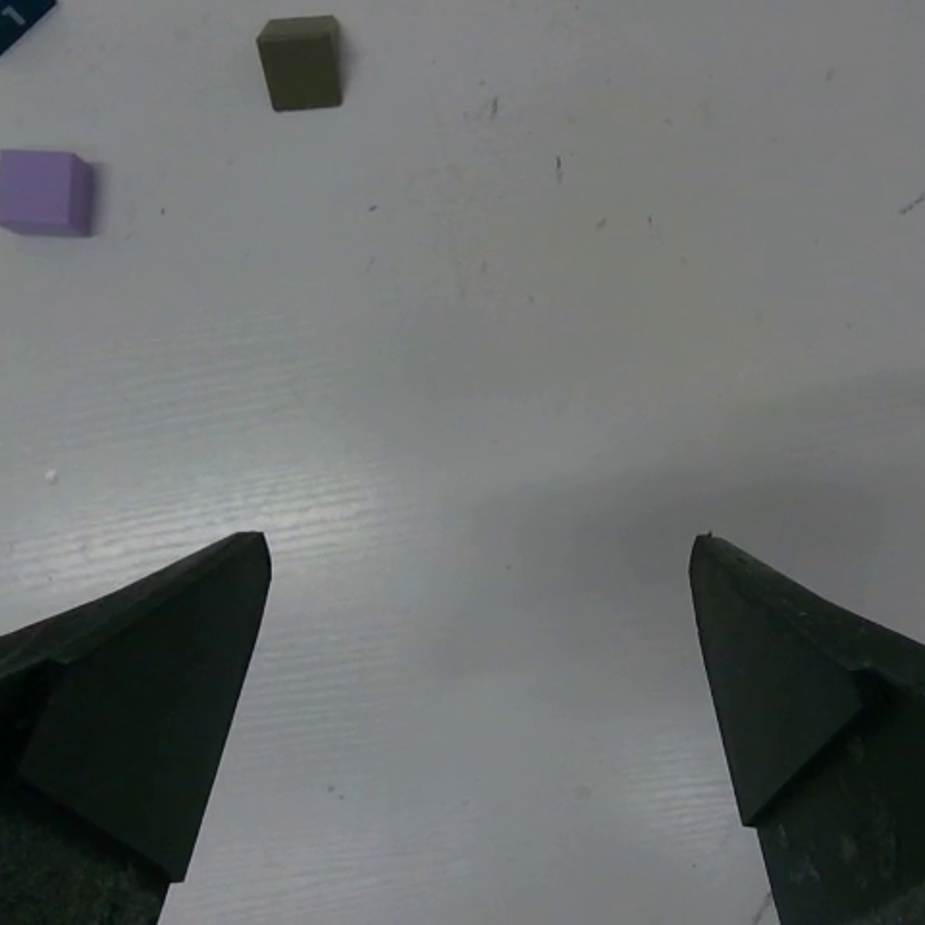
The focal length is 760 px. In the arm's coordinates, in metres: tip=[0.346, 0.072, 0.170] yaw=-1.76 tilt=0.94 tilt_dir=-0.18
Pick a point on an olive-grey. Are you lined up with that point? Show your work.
Olive-grey: pixel (299, 64)
Spot straight below the gripper: (497, 532)
Gap right in the image ≈ -0.079 m
Gap up in the image ≈ 0.186 m
Image right, in the arm's axes = (cos(yaw), sin(yaw)) = (cos(-1.76), sin(-1.76)) = (-0.188, -0.982)
Image up, in the arm's axes = (-sin(yaw), cos(yaw)) = (0.982, -0.188)
Move = gap right × image right + gap up × image up = -0.079 × (-0.188, -0.982) + 0.186 × (0.982, -0.188) = (0.198, 0.043) m
Target = tip + move = (0.346, 0.072) + (0.198, 0.043) = (0.544, 0.115) m
Distance to move = √(0.198² + 0.043²) = 0.203 m
Lined up (within 0.02 m)? 0.203 ≥ 0.02, so no
